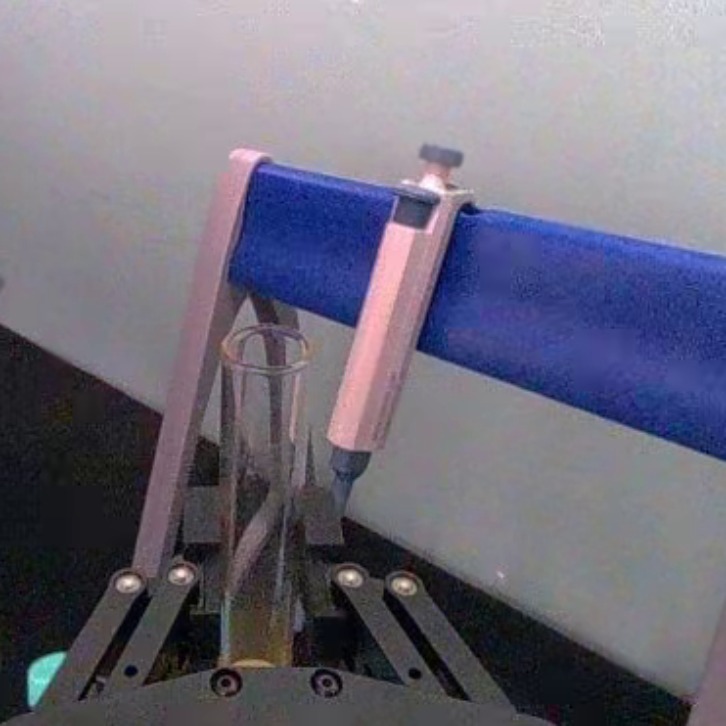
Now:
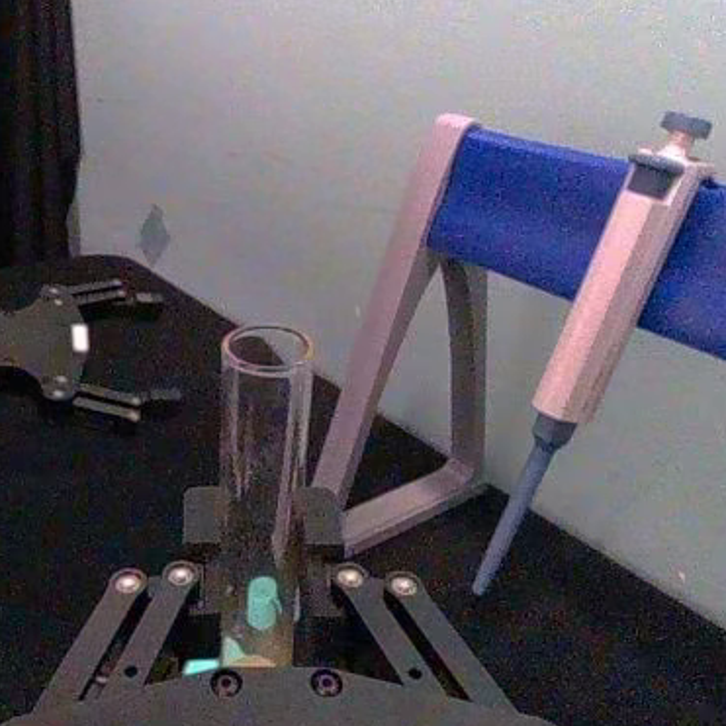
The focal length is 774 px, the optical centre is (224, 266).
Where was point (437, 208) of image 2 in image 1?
[235, 241]
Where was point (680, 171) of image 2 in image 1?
[436, 200]
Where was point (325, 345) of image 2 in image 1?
[154, 380]
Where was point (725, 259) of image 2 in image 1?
[486, 280]
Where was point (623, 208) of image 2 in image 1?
[391, 237]
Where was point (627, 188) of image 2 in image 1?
[393, 218]
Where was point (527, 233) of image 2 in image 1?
[316, 265]
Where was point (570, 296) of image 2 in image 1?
[358, 325]
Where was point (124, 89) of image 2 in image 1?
out of view
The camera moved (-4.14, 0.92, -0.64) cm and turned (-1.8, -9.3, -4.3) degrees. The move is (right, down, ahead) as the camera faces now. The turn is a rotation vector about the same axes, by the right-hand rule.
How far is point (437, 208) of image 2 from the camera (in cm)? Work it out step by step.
In image 1: (235, 241)
Lens distortion: small
Without the rotation = (235, 241) rotated by (1.8, 9.3, 4.3) degrees = (365, 222)
Shift in x = 365 − 437 = -72 px
Pixels from centre = 365 − 224 = 141 px
Depth = (focal length × move right − pixels from centre × move ahead) / shift = (774 × (-4.14) − 141 × (-0.64)) / (-72) = (-3204.36 − (-90.24)) / (-72) = -3114.12 / (-72) = 43.3 cm
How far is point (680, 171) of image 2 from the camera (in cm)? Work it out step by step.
In image 1: (436, 200)
Lens distortion: small
Without the rotation = (436, 200) rotated by (1.8, 9.3, 4.3) degrees = (585, 193)
Shift in x = 585 − 680 = -95 px
Pixels from centre = 585 − 224 = 361 px
Depth = (focal length × move right − pixels from centre × move ahead) / shift = (774 × (-4.14) − 361 × (-0.64)) / (-95) = (-3204.36 − (-231.04)) / (-95) = -2973.32 / (-95) = 31.3 cm
